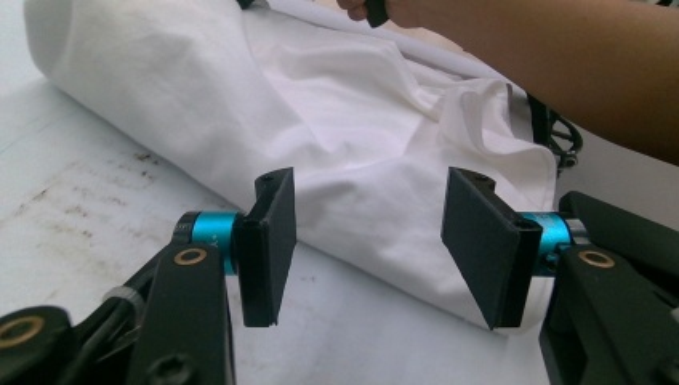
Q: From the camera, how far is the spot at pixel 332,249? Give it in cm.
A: 17.7 cm
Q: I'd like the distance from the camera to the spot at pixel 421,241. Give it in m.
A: 0.180 m
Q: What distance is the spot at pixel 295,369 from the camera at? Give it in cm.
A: 13.9 cm
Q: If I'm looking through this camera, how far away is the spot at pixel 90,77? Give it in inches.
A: 7.6 in
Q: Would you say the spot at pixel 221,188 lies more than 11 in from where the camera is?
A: Nope
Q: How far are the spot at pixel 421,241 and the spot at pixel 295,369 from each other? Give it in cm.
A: 8.6 cm
